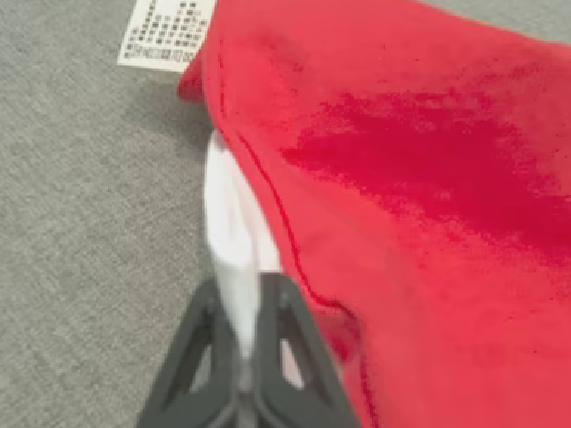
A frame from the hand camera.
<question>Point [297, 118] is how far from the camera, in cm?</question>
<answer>approx. 16.3 centimeters</answer>
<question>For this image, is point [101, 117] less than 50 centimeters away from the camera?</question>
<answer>yes</answer>
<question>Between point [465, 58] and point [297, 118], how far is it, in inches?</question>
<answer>approx. 1.5 inches</answer>
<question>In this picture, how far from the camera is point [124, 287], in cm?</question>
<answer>approx. 15.0 centimeters</answer>
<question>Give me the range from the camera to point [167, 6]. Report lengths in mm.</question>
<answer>approx. 201 millimeters</answer>
